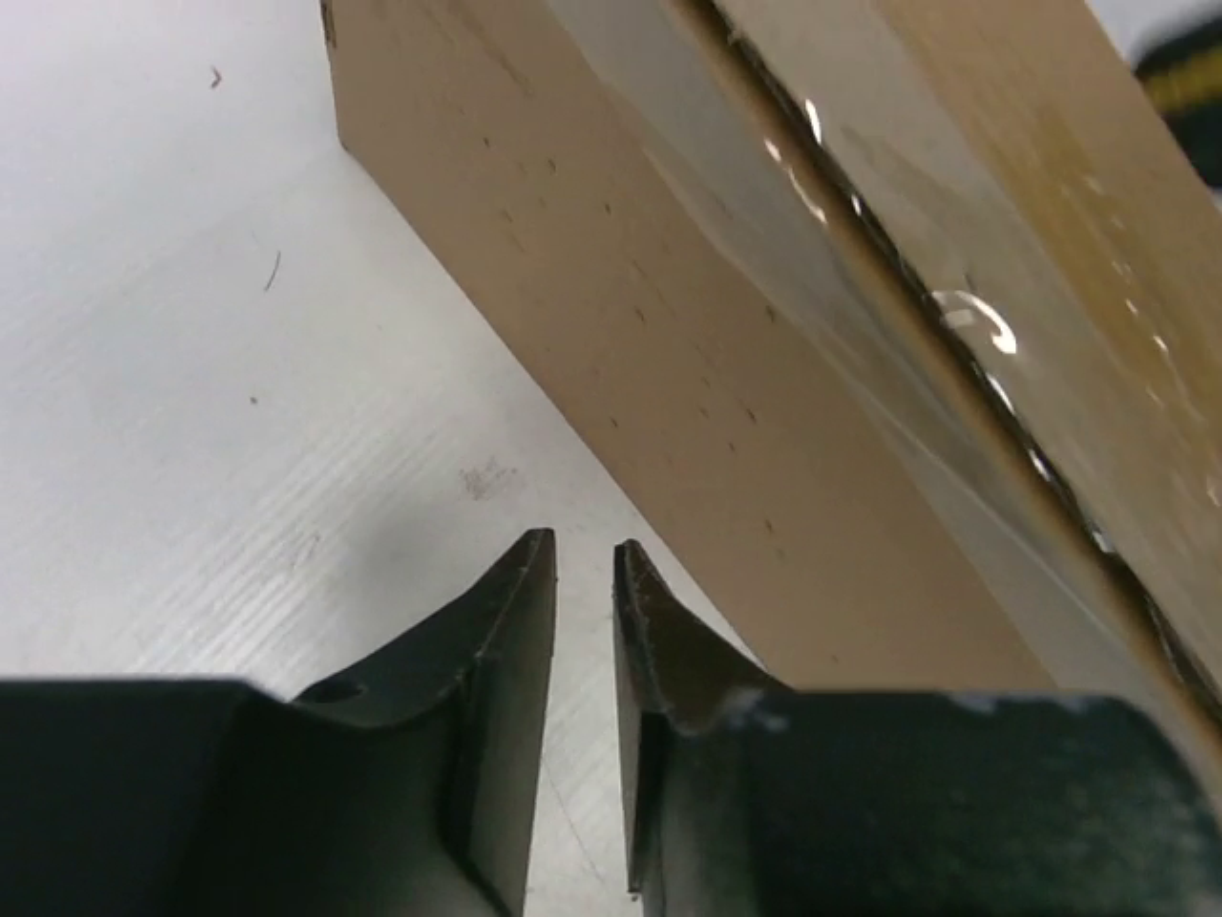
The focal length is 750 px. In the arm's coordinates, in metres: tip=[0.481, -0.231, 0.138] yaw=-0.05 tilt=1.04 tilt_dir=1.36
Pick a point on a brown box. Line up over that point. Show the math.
Brown box: at (646, 180)
Where the gripper would land: (505, 557)
Error right in the image ≈ 0.007 m
Error up in the image ≈ 0.070 m
Image right, in the arm's axes = (cos(yaw), sin(yaw)) = (cos(-0.05), sin(-0.05)) = (0.999, -0.050)
Image up, in the arm's axes = (-sin(yaw), cos(yaw)) = (0.050, 0.999)
Move = error right × image right + error up × image up = 0.007 × (0.999, -0.050) + 0.070 × (0.050, 0.999) = (0.010, 0.070) m
New position = tip + move = (0.481, -0.231) + (0.010, 0.070) = (0.491, -0.161) m
Distance to move = √(0.010² + 0.070²) = 0.071 m
Lined up already (within 0.02 m)? 0.071 ≥ 0.02, so no
